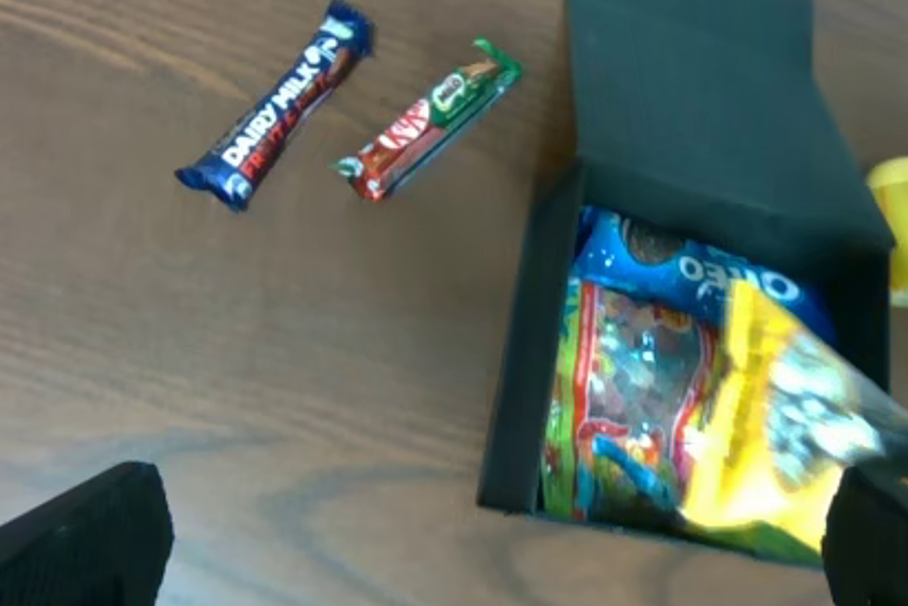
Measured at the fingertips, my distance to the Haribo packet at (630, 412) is 12.5 inches.
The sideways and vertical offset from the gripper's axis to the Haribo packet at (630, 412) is 3.0 inches right and 7.2 inches down.
